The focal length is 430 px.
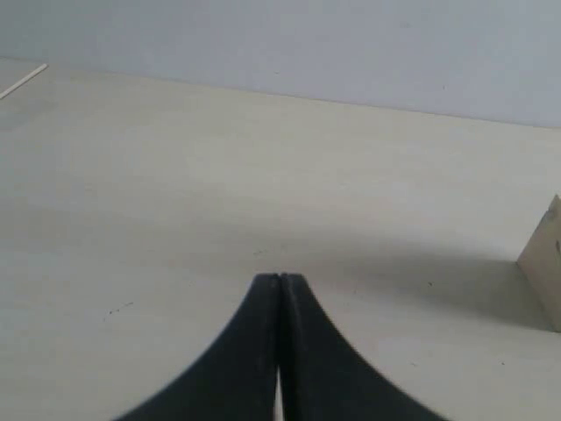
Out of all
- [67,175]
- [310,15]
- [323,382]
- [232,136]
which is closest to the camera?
[323,382]

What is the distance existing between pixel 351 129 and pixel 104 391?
1.492 feet

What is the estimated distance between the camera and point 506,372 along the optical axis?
0.317 metres

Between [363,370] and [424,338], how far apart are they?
0.290 meters

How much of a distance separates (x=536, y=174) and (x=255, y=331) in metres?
0.587

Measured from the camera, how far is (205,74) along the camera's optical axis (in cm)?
66.9

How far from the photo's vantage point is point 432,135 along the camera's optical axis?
0.625 m

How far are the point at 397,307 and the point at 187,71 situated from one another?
1.582 ft

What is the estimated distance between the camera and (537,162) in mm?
591

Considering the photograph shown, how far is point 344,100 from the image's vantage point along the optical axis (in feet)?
2.229

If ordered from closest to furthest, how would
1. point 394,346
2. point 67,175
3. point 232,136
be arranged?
1. point 394,346
2. point 67,175
3. point 232,136

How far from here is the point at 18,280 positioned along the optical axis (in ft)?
1.113

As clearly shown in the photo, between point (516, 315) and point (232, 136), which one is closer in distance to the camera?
point (516, 315)

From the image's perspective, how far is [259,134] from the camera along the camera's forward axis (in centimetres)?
57.3

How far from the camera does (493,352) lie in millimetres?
331

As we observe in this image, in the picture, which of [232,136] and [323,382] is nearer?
[323,382]

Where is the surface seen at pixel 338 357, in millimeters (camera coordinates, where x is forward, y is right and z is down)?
(77, 11, 29)

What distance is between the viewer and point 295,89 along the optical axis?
0.672 m

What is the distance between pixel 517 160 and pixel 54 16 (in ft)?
2.233

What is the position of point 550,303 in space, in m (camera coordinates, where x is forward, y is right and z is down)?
(0.366, 0.228, 0.094)

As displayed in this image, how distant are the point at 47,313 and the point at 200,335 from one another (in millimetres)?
113

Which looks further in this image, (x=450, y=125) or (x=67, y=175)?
(x=450, y=125)

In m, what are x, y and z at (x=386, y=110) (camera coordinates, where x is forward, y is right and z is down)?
(0.683, 0.170, -0.128)
